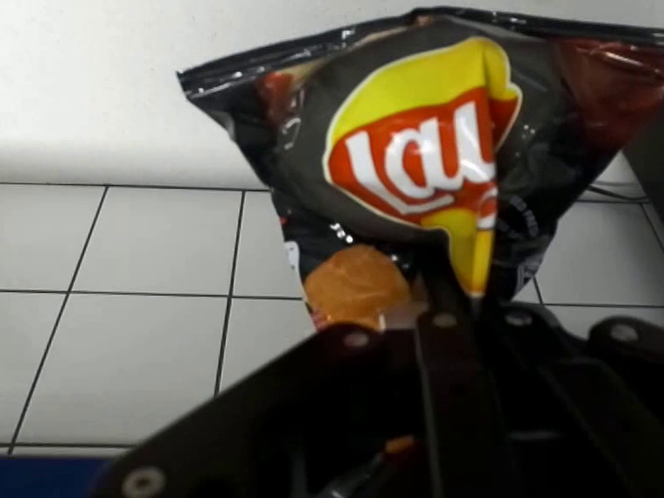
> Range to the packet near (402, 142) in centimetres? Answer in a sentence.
It's roughly 13 centimeters from the lens.
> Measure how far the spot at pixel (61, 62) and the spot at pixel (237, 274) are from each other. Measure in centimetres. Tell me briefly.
~35 centimeters
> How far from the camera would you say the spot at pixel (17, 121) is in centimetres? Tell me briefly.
85 centimeters from the camera.
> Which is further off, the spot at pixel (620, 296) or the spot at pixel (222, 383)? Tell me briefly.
the spot at pixel (620, 296)
